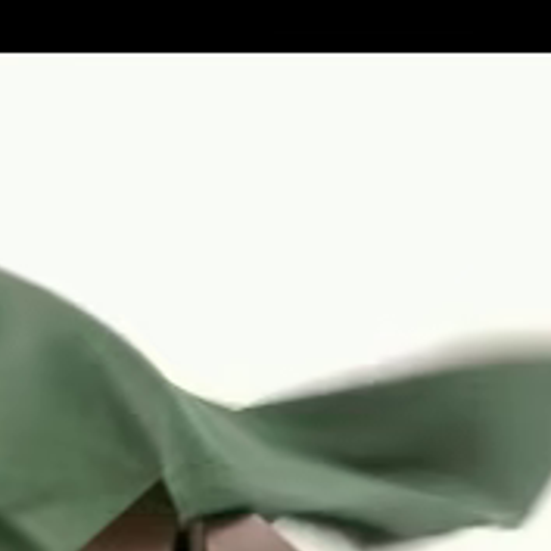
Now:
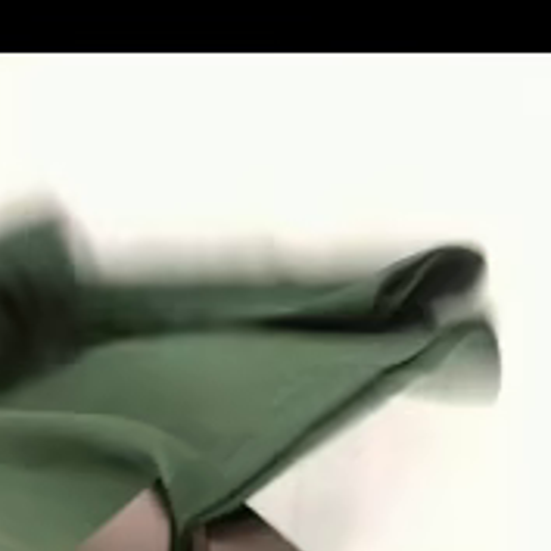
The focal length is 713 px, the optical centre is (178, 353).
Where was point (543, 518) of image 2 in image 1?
out of view
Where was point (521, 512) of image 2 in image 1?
out of view
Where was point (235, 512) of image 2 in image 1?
on the gripper
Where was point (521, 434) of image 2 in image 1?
out of view
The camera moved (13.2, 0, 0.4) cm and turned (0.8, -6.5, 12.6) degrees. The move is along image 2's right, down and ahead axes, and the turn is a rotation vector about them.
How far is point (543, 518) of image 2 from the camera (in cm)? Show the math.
Match in image 1: out of view, so can't triangulate
Estimated depth ≈ 37.5 cm
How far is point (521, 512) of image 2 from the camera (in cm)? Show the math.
Match in image 1: out of view, so can't triangulate
Estimated depth ≈ 38.1 cm
